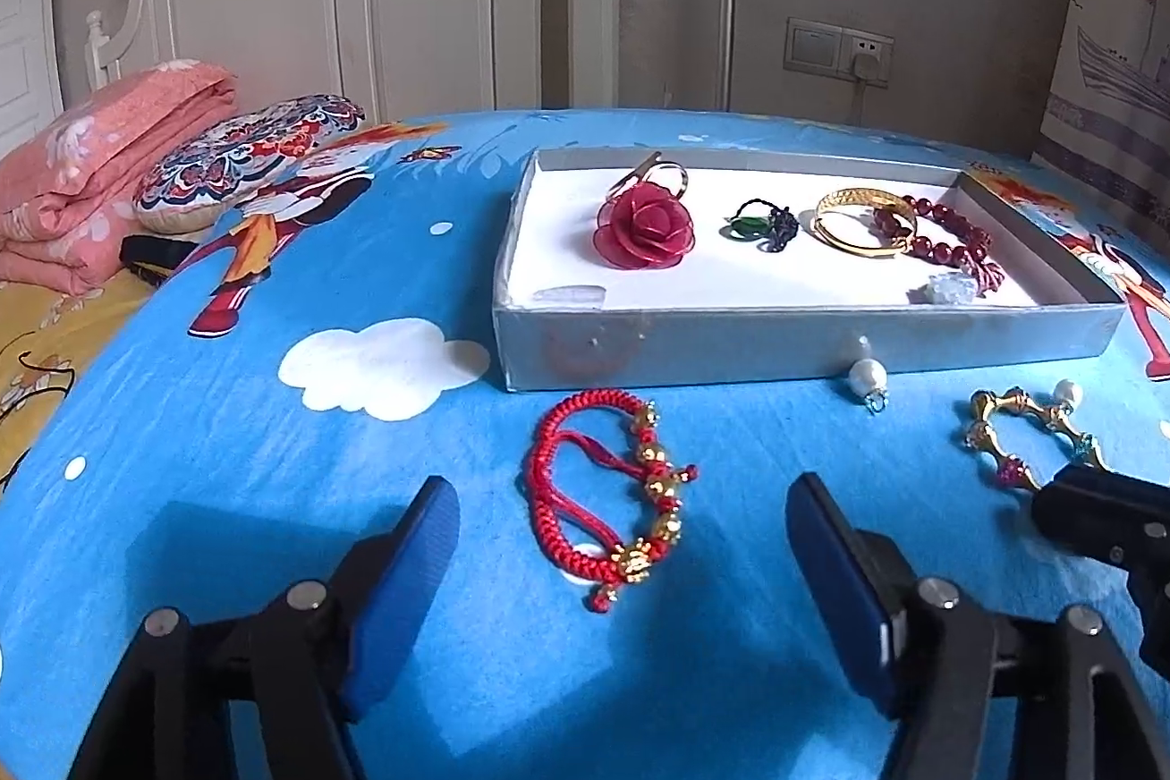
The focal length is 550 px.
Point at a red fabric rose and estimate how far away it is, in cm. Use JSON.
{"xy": [648, 230], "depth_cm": 24.0}
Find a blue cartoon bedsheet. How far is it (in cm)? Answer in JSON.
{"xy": [682, 750], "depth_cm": 9.4}
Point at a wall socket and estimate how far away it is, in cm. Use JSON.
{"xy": [816, 48], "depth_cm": 73.4}
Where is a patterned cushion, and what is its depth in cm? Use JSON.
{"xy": [234, 157], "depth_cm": 52.2}
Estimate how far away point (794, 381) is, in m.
0.191
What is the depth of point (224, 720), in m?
0.053
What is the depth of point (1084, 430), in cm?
16.6
